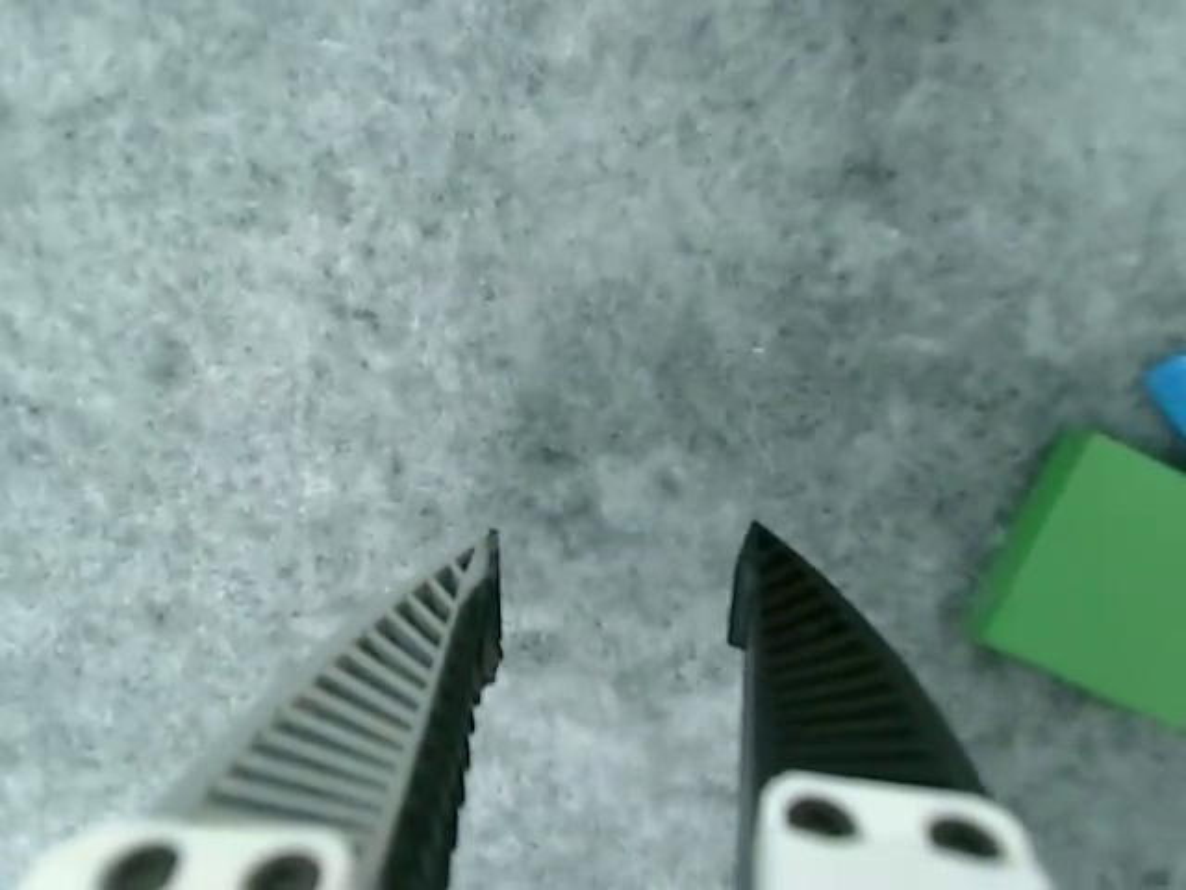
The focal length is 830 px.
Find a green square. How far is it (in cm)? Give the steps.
Pixel: (1081, 597)
Edge pixels: (1072, 681), (1168, 468)
Size in pixels = sqrt((1168 - 1072)^2 + (681 - 468)^2) = 234 px
Real size: about 3.3 cm
Depth = focal length * real size / size in pixels = 830 * 3.3 / 234 = 11.7 cm
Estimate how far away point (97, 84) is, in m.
0.120
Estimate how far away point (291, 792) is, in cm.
8.0
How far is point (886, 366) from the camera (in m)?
0.124
